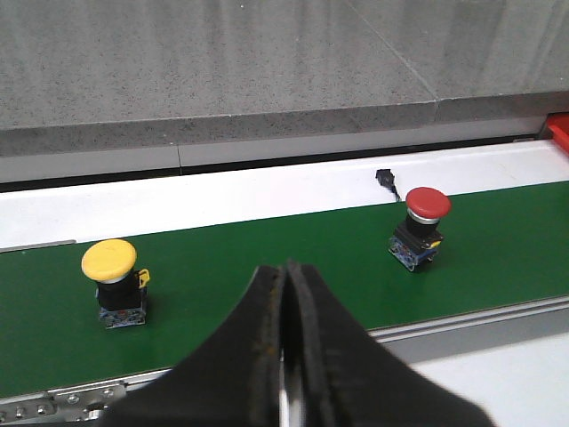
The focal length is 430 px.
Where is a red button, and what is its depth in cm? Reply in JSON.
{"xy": [428, 202], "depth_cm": 38.4}
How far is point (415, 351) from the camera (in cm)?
43.3
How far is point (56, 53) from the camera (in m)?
0.689
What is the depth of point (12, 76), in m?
0.626
